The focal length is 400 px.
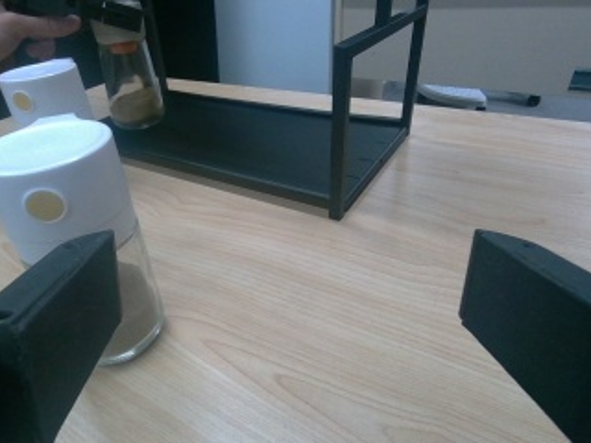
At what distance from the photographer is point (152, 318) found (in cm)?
23.4

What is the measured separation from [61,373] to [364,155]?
391 mm

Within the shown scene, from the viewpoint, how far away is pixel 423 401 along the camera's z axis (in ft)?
0.700

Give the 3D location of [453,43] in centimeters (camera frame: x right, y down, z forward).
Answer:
(56.1, -63.9, 149.5)

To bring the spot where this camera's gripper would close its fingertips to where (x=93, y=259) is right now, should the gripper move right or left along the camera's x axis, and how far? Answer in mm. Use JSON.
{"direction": "left", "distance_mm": 39}

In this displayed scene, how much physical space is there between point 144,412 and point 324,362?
10.1cm

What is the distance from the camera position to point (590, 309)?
0.222 feet

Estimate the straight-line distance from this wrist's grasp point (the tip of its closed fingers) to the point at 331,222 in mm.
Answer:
241

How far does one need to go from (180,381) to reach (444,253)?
21.0 cm

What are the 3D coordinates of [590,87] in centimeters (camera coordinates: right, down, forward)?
(92.7, -42.4, 136.4)

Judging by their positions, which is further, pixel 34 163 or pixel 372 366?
pixel 372 366

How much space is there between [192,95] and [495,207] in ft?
1.598

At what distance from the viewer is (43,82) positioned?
0.975 ft

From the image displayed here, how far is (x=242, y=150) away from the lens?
18.12 inches

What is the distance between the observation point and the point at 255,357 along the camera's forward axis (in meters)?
0.235

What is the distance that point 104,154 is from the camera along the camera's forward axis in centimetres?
17.1

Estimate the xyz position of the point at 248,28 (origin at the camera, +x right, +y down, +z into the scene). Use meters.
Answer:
(-0.212, -0.858, 1.770)

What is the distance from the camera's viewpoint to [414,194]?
387mm

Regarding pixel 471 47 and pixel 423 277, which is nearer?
pixel 423 277

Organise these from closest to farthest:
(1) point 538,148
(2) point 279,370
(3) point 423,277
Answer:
(2) point 279,370 → (3) point 423,277 → (1) point 538,148

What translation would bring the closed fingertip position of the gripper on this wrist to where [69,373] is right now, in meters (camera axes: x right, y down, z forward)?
(-0.039, 0.021, -0.044)

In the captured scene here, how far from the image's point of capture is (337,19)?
5.107 ft

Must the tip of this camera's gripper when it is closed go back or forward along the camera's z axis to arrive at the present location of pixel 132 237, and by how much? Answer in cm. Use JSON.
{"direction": "forward", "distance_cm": 8.6}

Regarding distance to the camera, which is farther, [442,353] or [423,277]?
[423,277]

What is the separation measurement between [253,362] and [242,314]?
4.0 centimetres

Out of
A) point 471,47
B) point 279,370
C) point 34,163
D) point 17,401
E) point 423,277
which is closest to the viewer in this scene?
point 17,401

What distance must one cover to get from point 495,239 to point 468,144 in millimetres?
426
